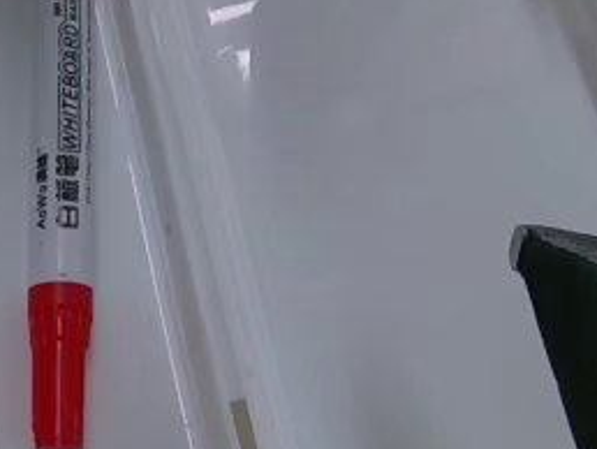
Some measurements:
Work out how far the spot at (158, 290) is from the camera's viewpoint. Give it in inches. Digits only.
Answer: 7.9
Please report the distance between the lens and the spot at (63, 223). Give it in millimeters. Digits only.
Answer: 187
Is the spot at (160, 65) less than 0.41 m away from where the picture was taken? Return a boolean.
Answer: True
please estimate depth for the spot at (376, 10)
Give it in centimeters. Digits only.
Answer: 18.7
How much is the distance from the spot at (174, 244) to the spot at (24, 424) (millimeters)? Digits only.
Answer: 52
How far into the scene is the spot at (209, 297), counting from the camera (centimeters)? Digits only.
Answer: 20.3
